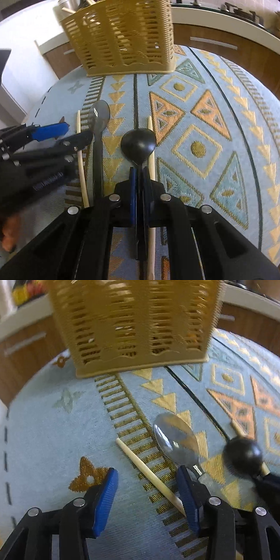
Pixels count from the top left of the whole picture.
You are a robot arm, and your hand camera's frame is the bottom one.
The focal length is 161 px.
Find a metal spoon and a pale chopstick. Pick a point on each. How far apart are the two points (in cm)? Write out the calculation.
Metal spoon: pixel (176, 438), depth ≈ 13.3 cm
Pale chopstick: pixel (149, 473), depth ≈ 12.3 cm
Offset in the image plane ≈ 3.5 cm
Depth offset = 13.3 - 12.3 = 1.0 cm
Straight-line distance = √(offset in the image plane² + depth offset²) = √(3.5² + 1.0²) = 3.6 cm
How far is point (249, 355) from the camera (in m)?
0.21
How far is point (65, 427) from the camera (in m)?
0.15
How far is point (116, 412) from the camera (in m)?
0.16
